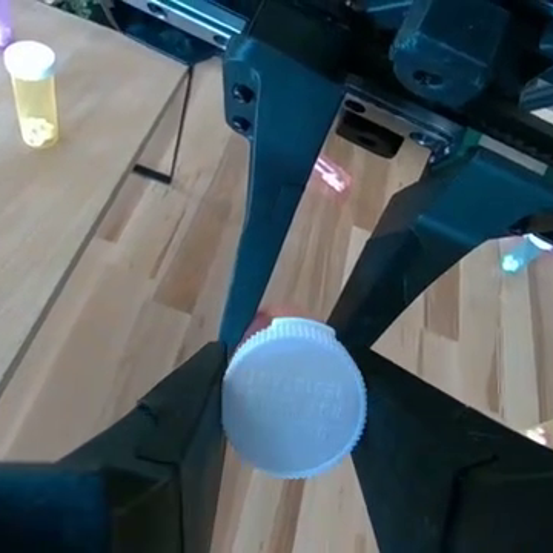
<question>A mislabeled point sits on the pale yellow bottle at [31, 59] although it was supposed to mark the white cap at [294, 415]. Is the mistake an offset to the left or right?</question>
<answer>left</answer>
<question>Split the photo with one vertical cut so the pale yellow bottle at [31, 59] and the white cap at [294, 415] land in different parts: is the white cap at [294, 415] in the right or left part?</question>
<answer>right</answer>
